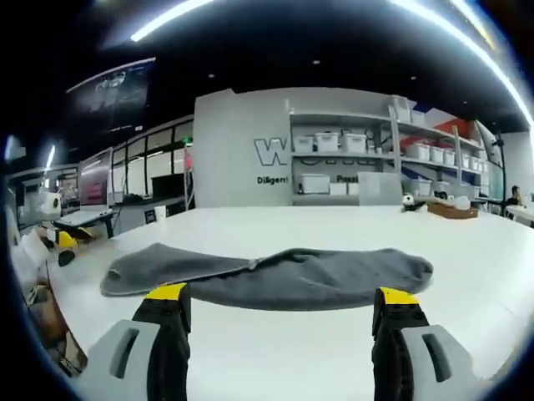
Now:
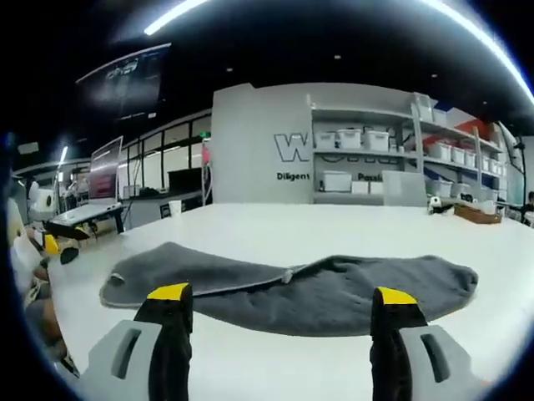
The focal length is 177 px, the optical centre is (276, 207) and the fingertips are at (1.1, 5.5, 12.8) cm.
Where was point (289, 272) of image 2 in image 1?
[253, 261]
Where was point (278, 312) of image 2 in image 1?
[249, 292]
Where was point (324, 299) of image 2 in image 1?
[285, 283]
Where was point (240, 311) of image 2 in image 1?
[217, 292]
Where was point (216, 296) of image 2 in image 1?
[196, 282]
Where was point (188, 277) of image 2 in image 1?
[176, 268]
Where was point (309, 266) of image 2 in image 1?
[272, 257]
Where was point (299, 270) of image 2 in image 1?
[262, 260]
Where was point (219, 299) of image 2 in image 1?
[198, 283]
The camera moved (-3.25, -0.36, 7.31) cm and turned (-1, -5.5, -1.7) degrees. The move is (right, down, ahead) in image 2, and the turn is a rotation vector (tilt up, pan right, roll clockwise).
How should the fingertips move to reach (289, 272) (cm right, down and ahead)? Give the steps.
Match in image 1: (253, 261)
Lens distortion: too large to triangulate
Estimated depth: about 27.8 cm
Right of the camera: about 2.2 cm
Down from the camera: about 10.6 cm
From the fingertips = (right, down, depth) - fingertips = (2.2, 10.6, 27.8) - (1.1, 5.5, 12.8) = (1.1, 5.1, 15.0) cm
If I closed now, would that point be between the fingertips? no
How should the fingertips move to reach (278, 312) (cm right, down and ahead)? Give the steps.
Match in image 1: (249, 292)
Lens distortion: too large to triangulate
Estimated depth: about 21.0 cm
Right of the camera: about 0.2 cm
Down from the camera: about 14.1 cm
From the fingertips = (right, down, depth) - fingertips = (0.2, 14.1, 21.0) - (1.1, 5.5, 12.8) = (-0.9, 8.6, 8.2) cm
If I closed now, would that point be between the fingertips? no
